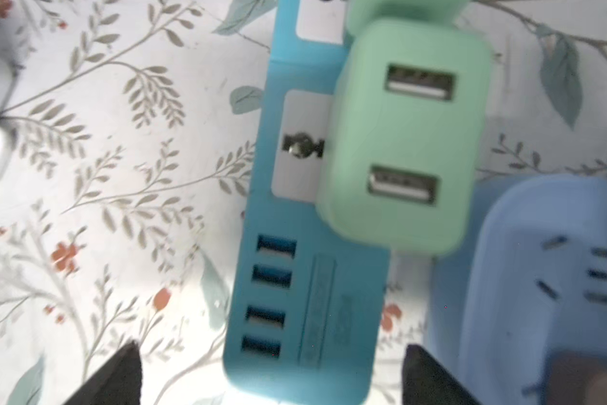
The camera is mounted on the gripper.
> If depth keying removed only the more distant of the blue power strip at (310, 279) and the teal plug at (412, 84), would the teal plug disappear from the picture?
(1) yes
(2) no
2
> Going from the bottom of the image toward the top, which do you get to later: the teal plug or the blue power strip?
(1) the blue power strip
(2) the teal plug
2
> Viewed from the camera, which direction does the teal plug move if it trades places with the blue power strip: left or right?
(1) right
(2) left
2
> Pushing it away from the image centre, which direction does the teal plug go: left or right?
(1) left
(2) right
2
